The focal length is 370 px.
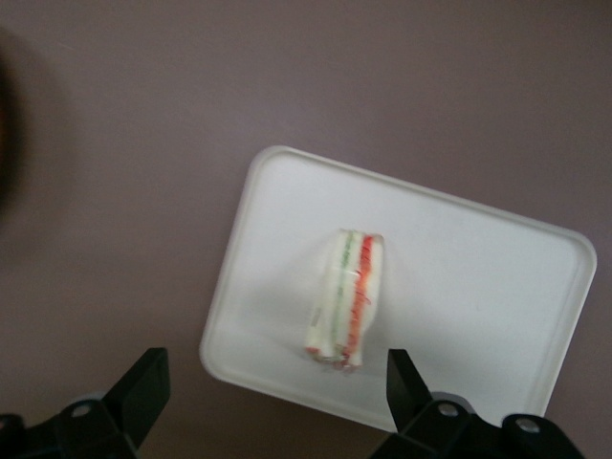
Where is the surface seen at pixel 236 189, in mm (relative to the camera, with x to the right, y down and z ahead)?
(-79, -49, 410)

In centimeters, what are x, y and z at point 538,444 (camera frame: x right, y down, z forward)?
(5.5, 5.0, 8.8)

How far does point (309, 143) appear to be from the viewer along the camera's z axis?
40.3cm

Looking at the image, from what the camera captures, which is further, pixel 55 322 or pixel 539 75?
pixel 55 322

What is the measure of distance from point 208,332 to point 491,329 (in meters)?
0.31

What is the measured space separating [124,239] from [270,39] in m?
0.27

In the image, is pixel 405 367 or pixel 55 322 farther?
pixel 55 322

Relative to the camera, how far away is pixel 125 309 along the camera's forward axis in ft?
1.39

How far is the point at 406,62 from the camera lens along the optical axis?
39.4 centimetres

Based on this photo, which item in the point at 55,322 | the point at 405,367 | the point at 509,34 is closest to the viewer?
the point at 405,367

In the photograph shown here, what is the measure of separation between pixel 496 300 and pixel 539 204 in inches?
4.47

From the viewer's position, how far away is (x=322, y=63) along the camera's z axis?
0.40 metres

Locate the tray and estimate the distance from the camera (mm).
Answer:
(459,287), 401 mm

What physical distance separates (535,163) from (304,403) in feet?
1.19

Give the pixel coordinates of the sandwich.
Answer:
(348, 298)

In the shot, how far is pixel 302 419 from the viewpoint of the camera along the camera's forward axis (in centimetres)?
42.0

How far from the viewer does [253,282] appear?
0.41 m

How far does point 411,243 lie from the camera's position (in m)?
0.40

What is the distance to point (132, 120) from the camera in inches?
16.16
